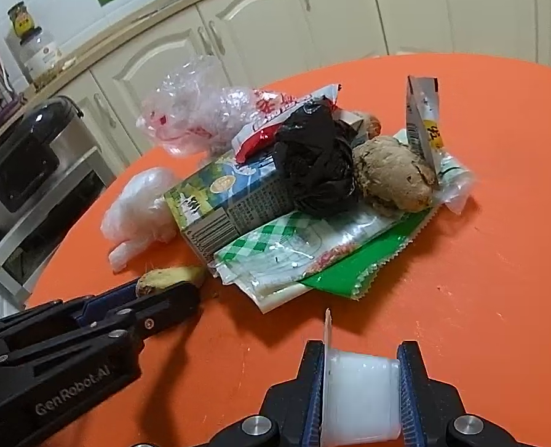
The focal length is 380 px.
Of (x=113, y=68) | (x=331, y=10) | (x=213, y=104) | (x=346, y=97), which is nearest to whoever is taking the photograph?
(x=213, y=104)

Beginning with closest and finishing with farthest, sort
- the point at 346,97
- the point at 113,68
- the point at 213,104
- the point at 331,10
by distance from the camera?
1. the point at 213,104
2. the point at 346,97
3. the point at 113,68
4. the point at 331,10

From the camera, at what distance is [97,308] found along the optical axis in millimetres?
176

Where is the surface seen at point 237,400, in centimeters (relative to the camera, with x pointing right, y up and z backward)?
(-1.9, -7.5, -15.1)

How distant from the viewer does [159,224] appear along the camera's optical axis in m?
0.24

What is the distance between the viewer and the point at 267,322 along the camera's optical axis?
174 millimetres

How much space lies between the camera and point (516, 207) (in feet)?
0.53

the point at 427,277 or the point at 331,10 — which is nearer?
the point at 427,277

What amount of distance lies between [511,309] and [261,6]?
1464 mm

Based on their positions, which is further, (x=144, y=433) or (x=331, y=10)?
(x=331, y=10)

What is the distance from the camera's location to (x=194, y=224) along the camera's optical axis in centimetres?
18.9

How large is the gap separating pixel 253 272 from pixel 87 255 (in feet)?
0.63

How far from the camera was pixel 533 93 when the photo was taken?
0.23 m

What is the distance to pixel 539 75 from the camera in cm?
24.1

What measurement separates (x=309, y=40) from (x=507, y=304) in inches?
61.79

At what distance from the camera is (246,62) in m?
1.37

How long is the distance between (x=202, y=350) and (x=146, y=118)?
15.0 cm

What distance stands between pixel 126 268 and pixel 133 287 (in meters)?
0.07

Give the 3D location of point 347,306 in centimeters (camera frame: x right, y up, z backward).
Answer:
(3.2, -3.7, -16.2)

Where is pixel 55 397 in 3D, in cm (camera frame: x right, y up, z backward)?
(-8.3, -5.8, -10.9)

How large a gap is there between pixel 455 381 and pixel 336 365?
0.05 metres

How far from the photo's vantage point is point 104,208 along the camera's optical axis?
337 millimetres
